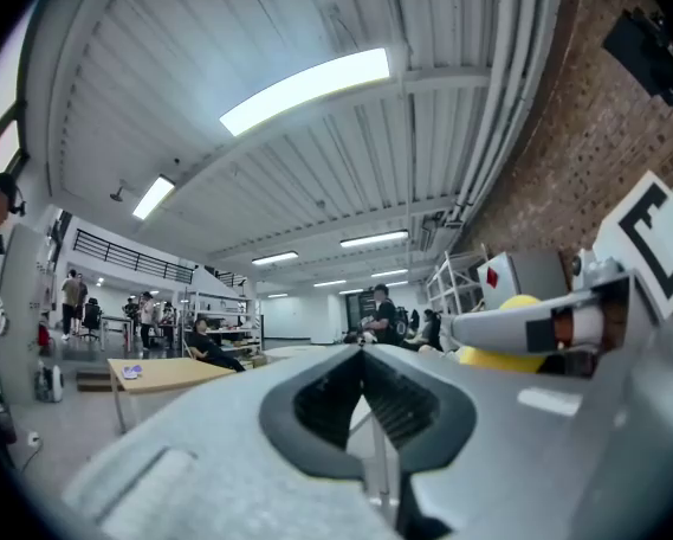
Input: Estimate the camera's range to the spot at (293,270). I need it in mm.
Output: 4499mm
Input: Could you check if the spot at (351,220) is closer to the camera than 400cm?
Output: yep
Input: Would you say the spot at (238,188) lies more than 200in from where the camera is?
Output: nope
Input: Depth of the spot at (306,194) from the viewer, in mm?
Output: 2233mm
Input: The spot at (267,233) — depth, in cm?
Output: 322.1cm
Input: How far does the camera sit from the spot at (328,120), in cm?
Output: 123.6cm
